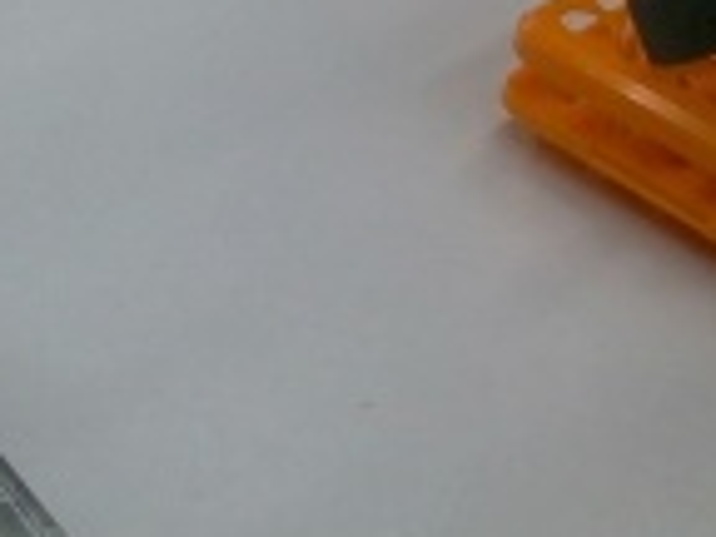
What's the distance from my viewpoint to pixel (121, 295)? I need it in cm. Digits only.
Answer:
29.8
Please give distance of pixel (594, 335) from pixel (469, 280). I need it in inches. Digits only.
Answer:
1.6
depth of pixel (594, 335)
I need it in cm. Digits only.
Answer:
31.5
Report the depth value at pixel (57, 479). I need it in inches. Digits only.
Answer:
10.0
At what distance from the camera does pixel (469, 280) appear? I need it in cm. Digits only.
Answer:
32.4
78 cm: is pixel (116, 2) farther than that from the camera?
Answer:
no
